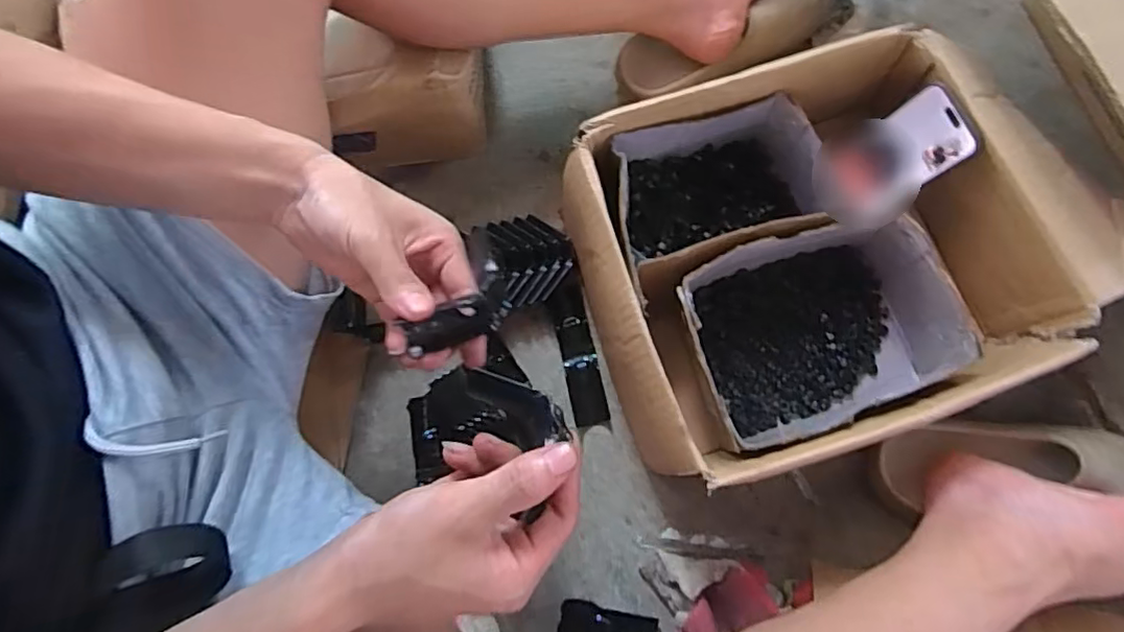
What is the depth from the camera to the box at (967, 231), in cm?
53.6
